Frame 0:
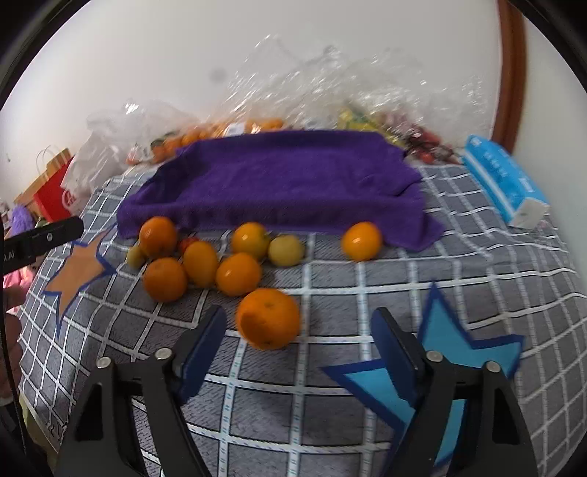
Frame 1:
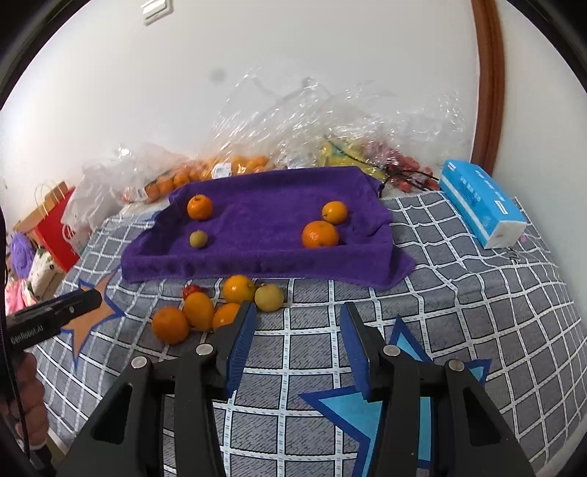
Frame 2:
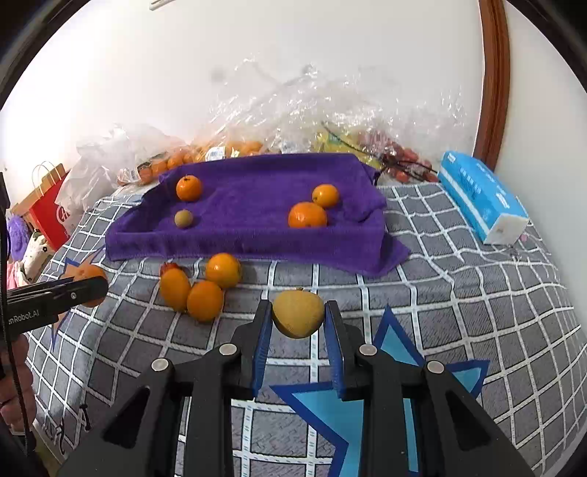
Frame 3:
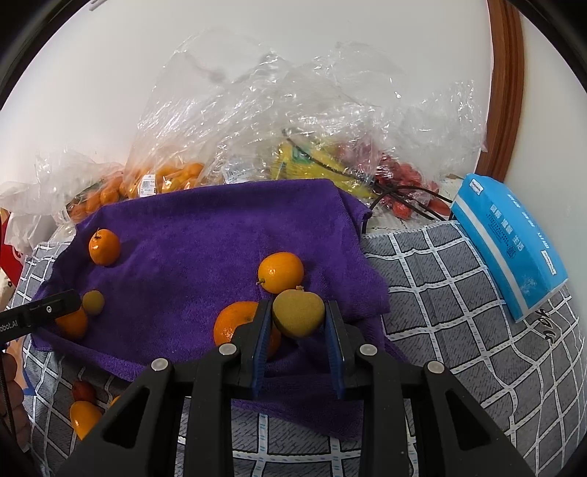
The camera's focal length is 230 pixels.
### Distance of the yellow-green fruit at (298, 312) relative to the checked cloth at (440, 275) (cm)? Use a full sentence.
distance from the checked cloth at (440, 275) to the yellow-green fruit at (298, 312) is roughly 15.1cm

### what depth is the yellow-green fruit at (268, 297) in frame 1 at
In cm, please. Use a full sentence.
The yellow-green fruit at (268, 297) in frame 1 sits 21.2cm from the camera.

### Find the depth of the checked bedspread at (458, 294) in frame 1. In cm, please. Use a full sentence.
Seen from the camera, the checked bedspread at (458, 294) in frame 1 lies at a depth of 18.3cm.

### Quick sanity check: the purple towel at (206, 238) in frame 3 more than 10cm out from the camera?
Yes

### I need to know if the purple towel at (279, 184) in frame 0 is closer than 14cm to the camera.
No

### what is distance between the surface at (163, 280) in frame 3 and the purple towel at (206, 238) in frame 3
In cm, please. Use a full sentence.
The segment joining the surface at (163, 280) in frame 3 and the purple towel at (206, 238) in frame 3 has a length of 6.4cm.

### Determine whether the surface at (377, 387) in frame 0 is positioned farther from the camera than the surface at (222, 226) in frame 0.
No

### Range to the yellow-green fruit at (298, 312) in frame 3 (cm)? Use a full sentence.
The distance between the lens and the yellow-green fruit at (298, 312) in frame 3 is 10.7cm.

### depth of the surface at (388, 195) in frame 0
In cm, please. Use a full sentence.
The surface at (388, 195) in frame 0 appears at a camera distance of 24.1cm.

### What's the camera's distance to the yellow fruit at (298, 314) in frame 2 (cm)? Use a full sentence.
Judging by eye, the yellow fruit at (298, 314) in frame 2 is 10.5cm from the camera.

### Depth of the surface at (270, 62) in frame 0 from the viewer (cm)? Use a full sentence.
The distance from the camera to the surface at (270, 62) in frame 0 is 32.2cm.

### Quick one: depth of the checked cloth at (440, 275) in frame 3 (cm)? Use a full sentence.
The photo places the checked cloth at (440, 275) in frame 3 at a depth of 17.9cm.

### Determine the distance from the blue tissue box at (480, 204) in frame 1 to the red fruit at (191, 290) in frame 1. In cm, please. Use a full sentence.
A string stretched from the blue tissue box at (480, 204) in frame 1 to the red fruit at (191, 290) in frame 1 would measure 38.8cm.

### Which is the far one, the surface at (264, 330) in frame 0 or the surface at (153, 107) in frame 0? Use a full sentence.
Comparing the surface at (264, 330) in frame 0 with the surface at (153, 107) in frame 0, the object at greater depth is the surface at (153, 107) in frame 0.

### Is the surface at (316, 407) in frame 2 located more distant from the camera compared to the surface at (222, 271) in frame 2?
No

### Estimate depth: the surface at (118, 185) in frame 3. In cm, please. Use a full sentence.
The surface at (118, 185) in frame 3 sits 31.9cm from the camera.

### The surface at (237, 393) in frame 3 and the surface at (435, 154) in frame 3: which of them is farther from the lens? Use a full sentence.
Of the surface at (237, 393) in frame 3 and the surface at (435, 154) in frame 3, the one sitting further away is the surface at (435, 154) in frame 3.

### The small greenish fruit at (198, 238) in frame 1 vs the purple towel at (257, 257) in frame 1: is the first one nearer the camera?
No

